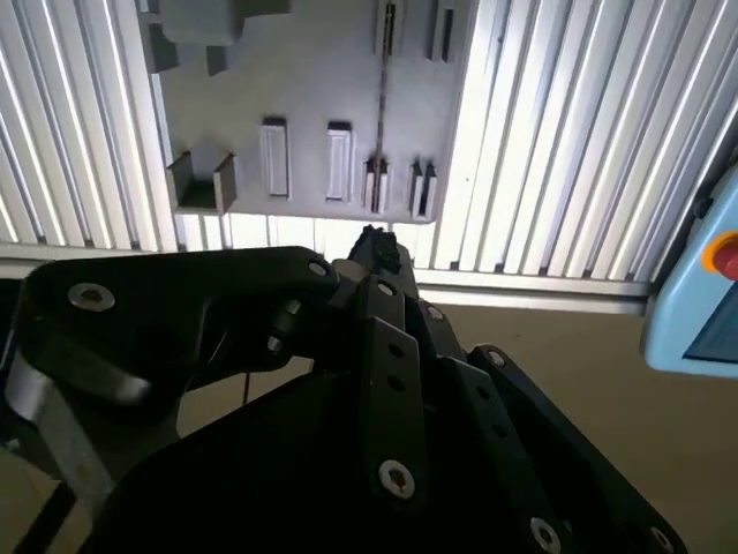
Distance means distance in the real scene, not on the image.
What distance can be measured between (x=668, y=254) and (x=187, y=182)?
0.40 m

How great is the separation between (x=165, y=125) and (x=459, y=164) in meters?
0.23

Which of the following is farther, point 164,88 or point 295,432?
point 164,88

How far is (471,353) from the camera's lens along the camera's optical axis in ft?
0.38

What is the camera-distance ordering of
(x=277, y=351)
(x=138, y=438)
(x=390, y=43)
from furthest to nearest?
(x=390, y=43)
(x=277, y=351)
(x=138, y=438)

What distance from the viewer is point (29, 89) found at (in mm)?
324

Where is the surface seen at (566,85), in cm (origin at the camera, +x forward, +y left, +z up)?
(32.1, -14.1, 13.5)

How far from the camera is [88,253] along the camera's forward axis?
0.40 meters

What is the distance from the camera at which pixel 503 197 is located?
365 millimetres

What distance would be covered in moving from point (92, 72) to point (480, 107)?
0.909 feet

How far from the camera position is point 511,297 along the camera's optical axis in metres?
0.41

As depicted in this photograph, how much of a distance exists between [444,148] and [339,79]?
0.295 ft

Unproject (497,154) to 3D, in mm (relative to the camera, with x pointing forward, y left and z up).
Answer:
(348, -99, 93)

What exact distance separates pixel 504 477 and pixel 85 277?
0.07 meters

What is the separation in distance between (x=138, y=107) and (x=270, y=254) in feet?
0.96

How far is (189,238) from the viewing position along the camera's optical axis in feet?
1.27

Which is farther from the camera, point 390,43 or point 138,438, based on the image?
point 390,43

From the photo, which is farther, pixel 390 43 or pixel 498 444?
pixel 390 43

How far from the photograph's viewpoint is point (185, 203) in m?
0.33

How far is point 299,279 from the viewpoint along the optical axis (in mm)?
103

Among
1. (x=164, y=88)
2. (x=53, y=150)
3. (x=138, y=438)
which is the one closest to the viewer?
(x=138, y=438)

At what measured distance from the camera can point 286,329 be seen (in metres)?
0.10

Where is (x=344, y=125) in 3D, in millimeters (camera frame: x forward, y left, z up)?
(329, 17, 109)
